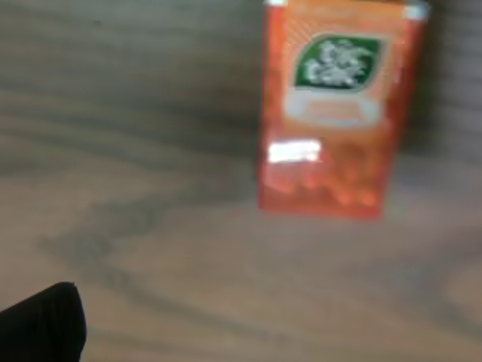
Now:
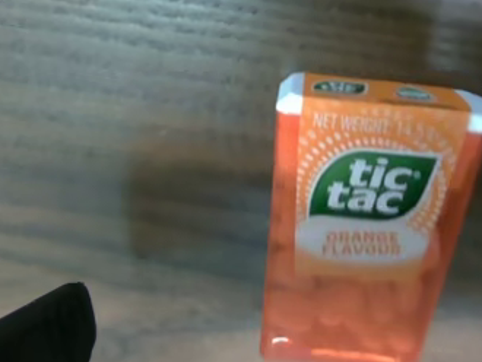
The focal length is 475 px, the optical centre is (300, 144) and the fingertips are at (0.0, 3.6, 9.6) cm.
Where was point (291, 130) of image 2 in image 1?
[277, 18]
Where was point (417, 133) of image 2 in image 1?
[370, 21]
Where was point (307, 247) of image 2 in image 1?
[292, 111]
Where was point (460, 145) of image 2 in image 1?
[403, 30]
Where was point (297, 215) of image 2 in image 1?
[282, 86]
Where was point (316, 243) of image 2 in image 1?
[298, 108]
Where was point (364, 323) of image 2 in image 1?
[334, 171]
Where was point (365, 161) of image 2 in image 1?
[332, 42]
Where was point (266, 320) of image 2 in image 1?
[260, 173]
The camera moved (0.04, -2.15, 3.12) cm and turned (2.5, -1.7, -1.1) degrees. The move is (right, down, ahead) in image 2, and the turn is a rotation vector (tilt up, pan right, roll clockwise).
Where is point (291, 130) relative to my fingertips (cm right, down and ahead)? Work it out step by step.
In image 1: (277, 18)
Lens distortion: small
Corrected for the turn = (277, 18) rotated by (-2.5, 1.7, 1.1) degrees = (293, 40)
Disparity in y = 40 − 130 = -90 px
Pixels from centre = 40 − 144 = -104 px
Depth = (focal length × move down − pixels from centre × move ahead) ÷ disparity = (475 × (-2.15) − (-104) × 3.12) ÷ (-90) = (-1021.25 − (-324.48)) ÷ (-90) = -696.77 ÷ (-90) = 7.7 cm
Right of the camera = (x − centre x) × depth ÷ focal length = (291 − 300) × 7.7 ÷ 475 = -0.1 cm
Down from the camera = (y − centre y) × depth ÷ focal length = (130 − 144) × 7.7 ÷ 475 = -0.2 cm
From the fingertips = (right, down, depth) − fingertips = (-0.1, -0.2, 7.7) − (0.0, 3.6, 9.6) = (-0.1, -3.8, -1.9) cm
Between the fingers? no
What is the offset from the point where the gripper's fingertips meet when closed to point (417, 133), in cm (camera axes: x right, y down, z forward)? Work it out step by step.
In image 1: (370, 21)
Lens distortion: small
Corrected for the turn = (370, 21) rotated by (-2.5, 1.7, 1.1) degrees = (386, 44)
Disparity in y = 44 − 133 = -89 px
Pixels from centre = 44 − 144 = -100 px
Depth = (focal length × move down − pixels from centre × move ahead) ÷ disparity = (475 × (-2.15) − (-100) × 3.12) ÷ (-89) = (-1021.25 − (-312)) ÷ (-89) = -709.25 ÷ (-89) = 8.0 cm
Right of the camera = (x − centre x) × depth ÷ focal length = (417 − 300) × 8.0 ÷ 475 = 2.0 cm
Down from the camera = (y − centre y) × depth ÷ focal length = (133 − 144) × 8.0 ÷ 475 = -0.2 cm
From the fingertips = (right, down, depth) − fingertips = (2.0, -0.2, 8.0) − (0.0, 3.6, 9.6) = (2.0, -3.8, -1.6) cm
Between the fingers? no
